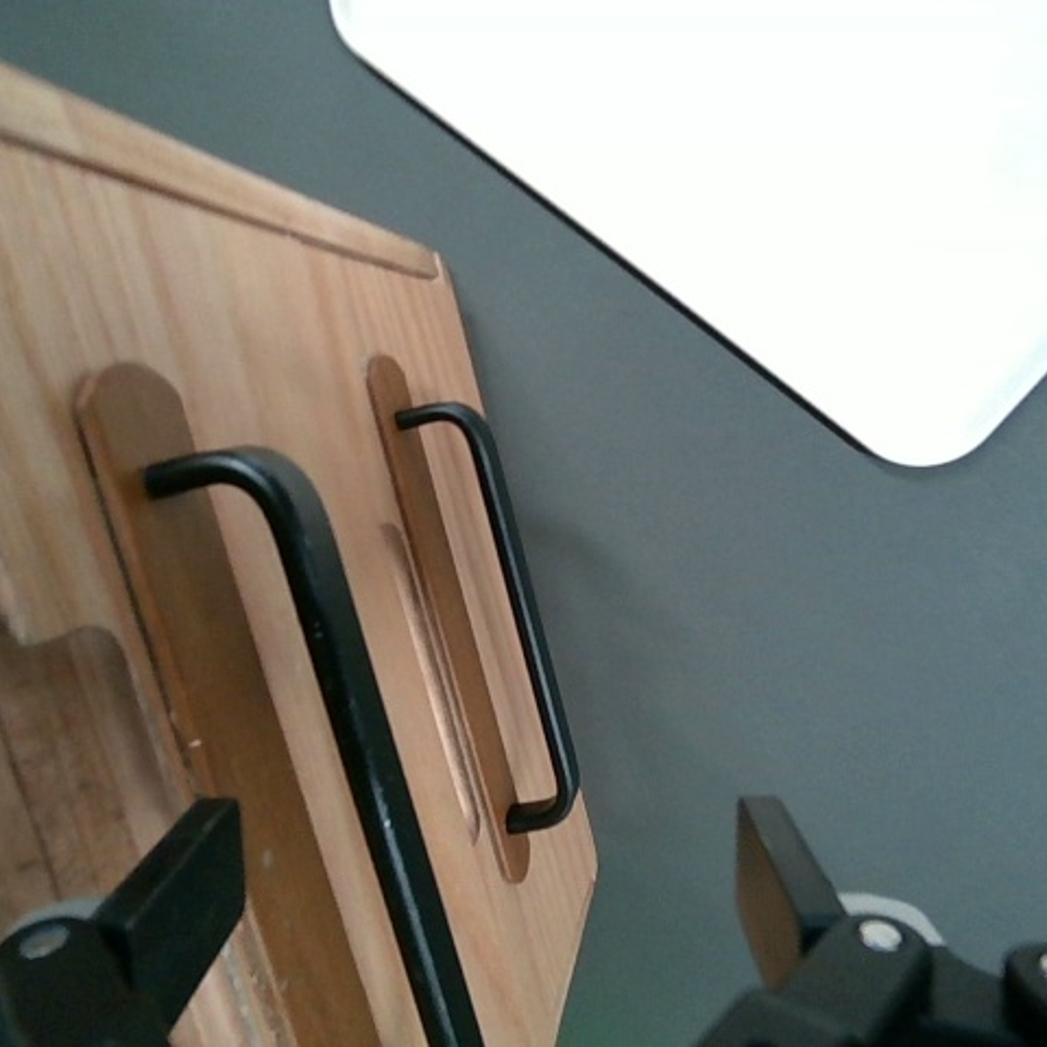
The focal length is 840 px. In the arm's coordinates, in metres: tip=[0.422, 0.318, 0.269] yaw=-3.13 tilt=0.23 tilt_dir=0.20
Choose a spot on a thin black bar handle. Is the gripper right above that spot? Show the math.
Thin black bar handle: pixel (531, 816)
Spot straight below the gripper: (644, 533)
Gap right in the picture: about -0.030 m
Gap up in the picture: about -0.088 m
Picture right, in the arm's axes = (cos(yaw), sin(yaw)) = (cos(-3.13), sin(-3.13)) = (-1.000, -0.012)
Picture up, in the arm's axes = (-sin(yaw), cos(yaw)) = (0.012, -1.000)
Move = gap right * picture right + gap up * picture up = -0.030 * (-1.000, -0.012) + (-0.088) * (0.012, -1.000) = (0.029, 0.088) m
Goal = tip + move = (0.422, 0.318) + (0.029, 0.088) = (0.451, 0.406) m
Length of the move = sqrt(0.029^2 + 0.088^2) = 0.093 m
Lined up (within 0.02 m)? 0.093 >= 0.02, so no
